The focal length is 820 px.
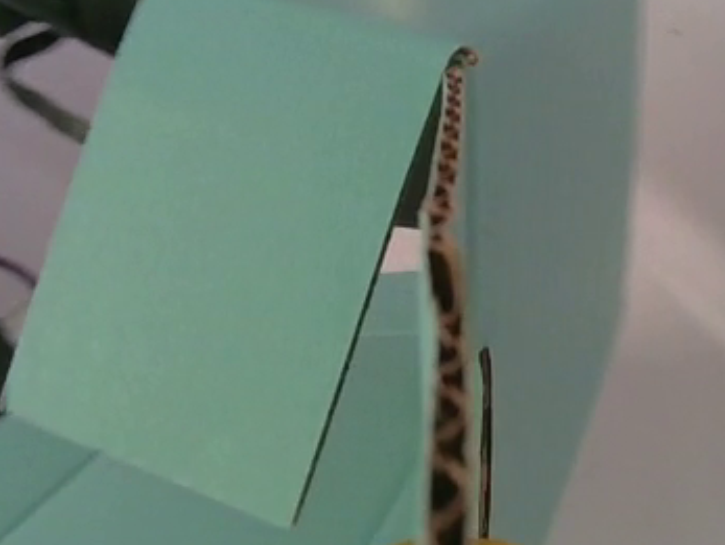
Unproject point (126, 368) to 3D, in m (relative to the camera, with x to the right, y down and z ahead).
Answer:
(-0.031, 0.013, 0.111)

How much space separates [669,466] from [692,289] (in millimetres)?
84

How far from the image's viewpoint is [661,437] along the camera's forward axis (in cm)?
30.7

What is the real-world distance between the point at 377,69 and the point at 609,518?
0.819 ft

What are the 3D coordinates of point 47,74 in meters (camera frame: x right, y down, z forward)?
(-0.256, -0.162, 0.691)

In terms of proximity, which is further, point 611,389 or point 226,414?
point 611,389

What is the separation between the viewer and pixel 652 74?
0.46 metres

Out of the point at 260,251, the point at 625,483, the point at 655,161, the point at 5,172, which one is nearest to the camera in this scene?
the point at 260,251

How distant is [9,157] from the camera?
718 mm

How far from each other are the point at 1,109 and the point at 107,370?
65.8 centimetres

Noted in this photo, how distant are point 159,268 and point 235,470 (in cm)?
2.8

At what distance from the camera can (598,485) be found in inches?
12.21

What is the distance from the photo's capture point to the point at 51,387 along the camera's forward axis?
0.11 m

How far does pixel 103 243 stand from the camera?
0.371ft

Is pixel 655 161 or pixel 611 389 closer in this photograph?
pixel 611 389

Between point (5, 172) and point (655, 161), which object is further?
point (5, 172)

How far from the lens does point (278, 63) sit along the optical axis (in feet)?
0.34

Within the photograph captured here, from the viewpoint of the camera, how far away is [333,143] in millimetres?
99

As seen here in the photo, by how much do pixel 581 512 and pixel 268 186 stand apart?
0.815 feet

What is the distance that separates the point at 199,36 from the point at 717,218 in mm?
308

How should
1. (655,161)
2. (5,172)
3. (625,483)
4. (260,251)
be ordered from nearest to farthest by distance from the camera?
1. (260,251)
2. (625,483)
3. (655,161)
4. (5,172)

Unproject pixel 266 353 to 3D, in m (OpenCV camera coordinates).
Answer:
(-0.012, 0.010, 0.105)

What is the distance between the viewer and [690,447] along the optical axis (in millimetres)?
296
